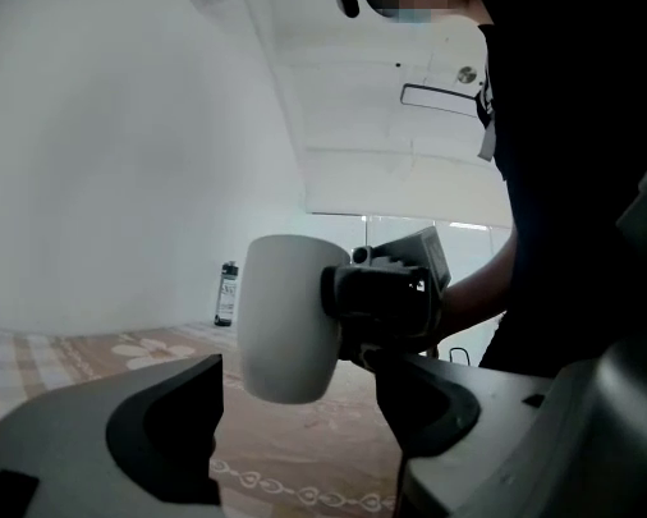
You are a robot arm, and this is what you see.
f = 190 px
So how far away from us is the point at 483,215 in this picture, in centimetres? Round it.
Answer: ~301 centimetres
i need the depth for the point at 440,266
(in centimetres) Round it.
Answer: ~18 centimetres
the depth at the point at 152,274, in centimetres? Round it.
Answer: ~44 centimetres
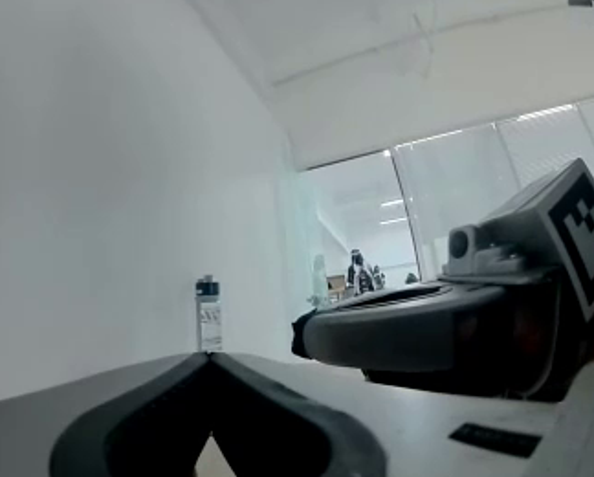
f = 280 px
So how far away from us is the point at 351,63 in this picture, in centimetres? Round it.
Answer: ~279 centimetres
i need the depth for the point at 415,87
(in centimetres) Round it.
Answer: ~275 centimetres
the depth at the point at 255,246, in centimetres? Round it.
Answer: ~142 centimetres
